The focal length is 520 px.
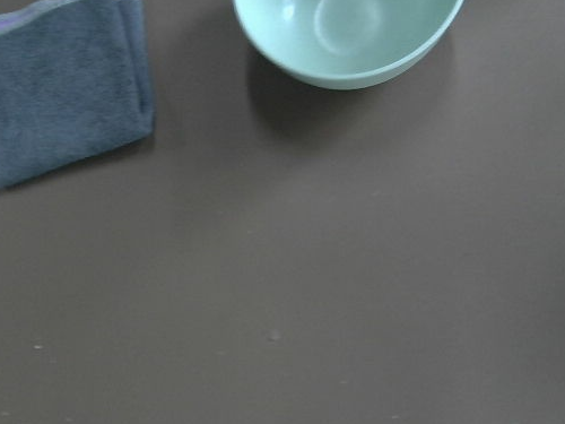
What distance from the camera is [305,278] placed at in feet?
1.062

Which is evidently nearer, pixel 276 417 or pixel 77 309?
pixel 276 417

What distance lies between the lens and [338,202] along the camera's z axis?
1.073 feet

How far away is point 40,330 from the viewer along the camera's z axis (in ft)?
1.164

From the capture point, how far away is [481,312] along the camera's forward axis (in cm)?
29.9

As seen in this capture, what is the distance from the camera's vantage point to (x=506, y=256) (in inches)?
11.87

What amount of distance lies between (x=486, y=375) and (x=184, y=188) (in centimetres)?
21.9

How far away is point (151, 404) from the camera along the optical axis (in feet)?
1.086

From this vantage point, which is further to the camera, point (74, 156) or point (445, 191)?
point (74, 156)

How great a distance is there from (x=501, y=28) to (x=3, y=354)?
0.387m

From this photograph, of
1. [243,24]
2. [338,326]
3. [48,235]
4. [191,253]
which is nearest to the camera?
[243,24]

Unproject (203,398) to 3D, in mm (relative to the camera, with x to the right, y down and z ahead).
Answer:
(-48, 114, 325)

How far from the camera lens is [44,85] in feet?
1.236

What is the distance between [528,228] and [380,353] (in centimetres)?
11.4

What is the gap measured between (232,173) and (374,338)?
138 millimetres

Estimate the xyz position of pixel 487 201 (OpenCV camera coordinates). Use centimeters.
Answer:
(12.4, -0.6, 30.9)

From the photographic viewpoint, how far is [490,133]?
0.315 meters

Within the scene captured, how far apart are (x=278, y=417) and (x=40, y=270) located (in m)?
0.187

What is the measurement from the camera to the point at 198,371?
32.8 centimetres

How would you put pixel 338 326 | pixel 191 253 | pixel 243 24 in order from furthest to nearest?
1. pixel 191 253
2. pixel 338 326
3. pixel 243 24

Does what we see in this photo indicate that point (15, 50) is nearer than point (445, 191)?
No

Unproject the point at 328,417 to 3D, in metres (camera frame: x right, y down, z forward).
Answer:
(0.027, 0.120, 0.307)
